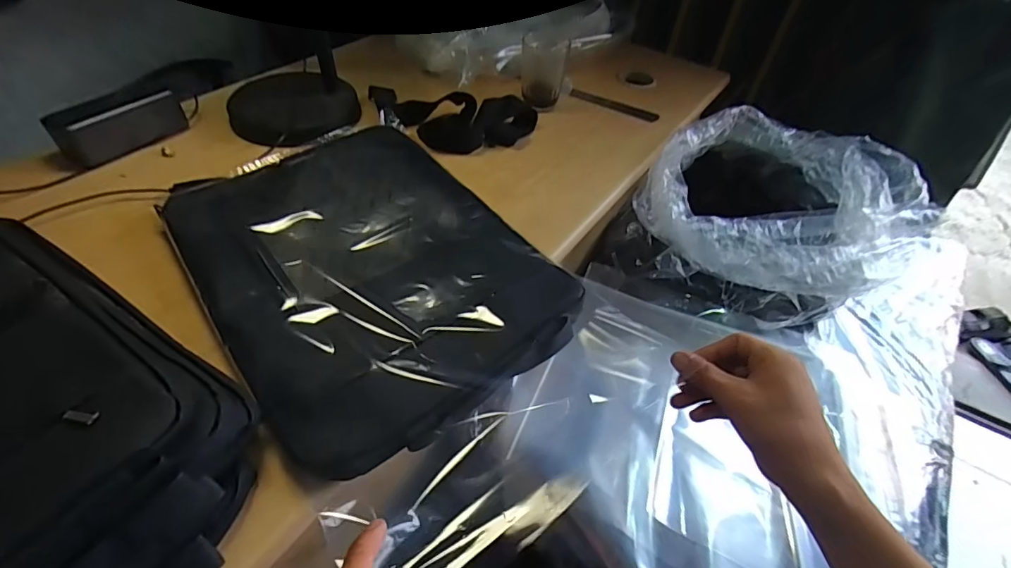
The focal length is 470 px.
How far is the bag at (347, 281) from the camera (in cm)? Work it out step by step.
Endpoints: (277, 441), (576, 278)
Physical span ≈ 32.7 cm
Apparent span = sqrt((576 - 277)^2 + (441 - 278)^2) = 341 px
Depth = focal length * physical span / apparent span = 470 * 32.7 / 341 = 45.1 cm
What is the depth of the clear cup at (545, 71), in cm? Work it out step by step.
Endpoints: (547, 34), (535, 109)
Physical span ≈ 11.2 cm
Apparent span = sqrt((547 - 535)^2 + (109 - 34)^2) = 76 px
Depth = focal length * physical span / apparent span = 470 * 11.2 / 76 = 69.3 cm
